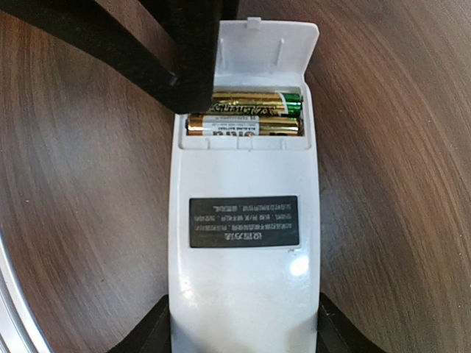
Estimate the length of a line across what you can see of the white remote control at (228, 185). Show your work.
Actual span ≈ 5.2 cm
Edges: (171, 185), (317, 185)
Span in the image = 317 - 171 = 146 px
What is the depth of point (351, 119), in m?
0.112
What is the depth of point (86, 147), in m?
0.102
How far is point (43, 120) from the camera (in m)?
0.102
